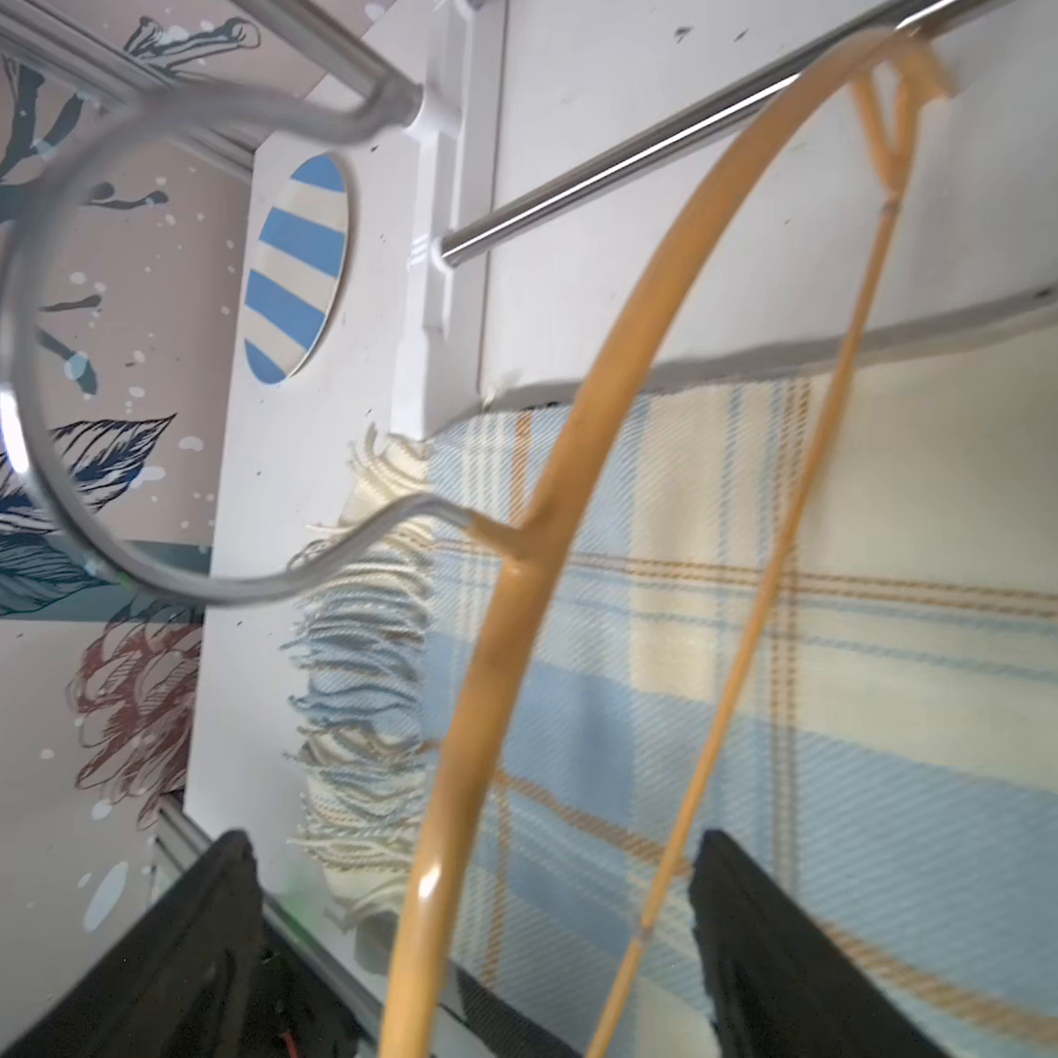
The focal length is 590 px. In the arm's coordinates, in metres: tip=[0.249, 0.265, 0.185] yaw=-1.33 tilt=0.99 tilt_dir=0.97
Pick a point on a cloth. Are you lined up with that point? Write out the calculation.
Cloth: at (1018, 777)
Going straight down, the gripper lands at: (475, 861)
Offset right in the image: about 0.055 m
Offset up in the image: about 0.002 m
Image right, in the arm's axes = (cos(yaw), sin(yaw)) = (cos(-1.33), sin(-1.33)) = (0.238, -0.971)
Image up, in the arm's axes = (-sin(yaw), cos(yaw)) = (0.971, 0.238)
Move = offset right * image right + offset up * image up = 0.055 * (0.238, -0.971) + 0.002 * (0.971, 0.238) = (0.015, -0.053) m
New position = tip + move = (0.249, 0.265) + (0.015, -0.053) = (0.264, 0.212) m
Length of the move = sqrt(0.015^2 + (-0.053)^2) = 0.055 m
Lined up (within 0.02 m)? 0.055 >= 0.02, so no
